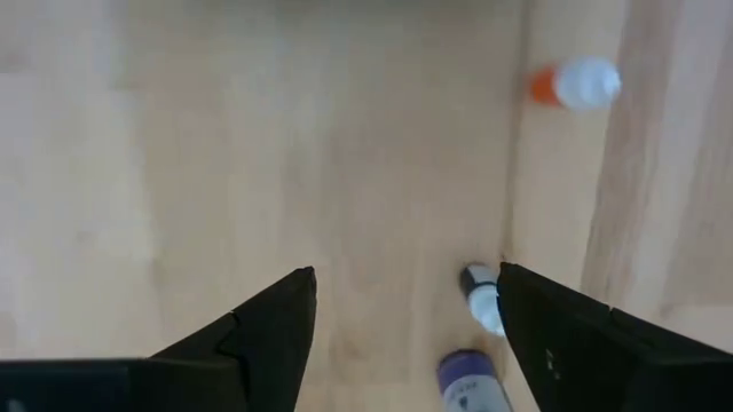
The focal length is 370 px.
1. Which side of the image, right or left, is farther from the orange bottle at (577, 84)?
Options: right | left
left
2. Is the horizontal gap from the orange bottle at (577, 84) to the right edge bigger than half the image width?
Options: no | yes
no
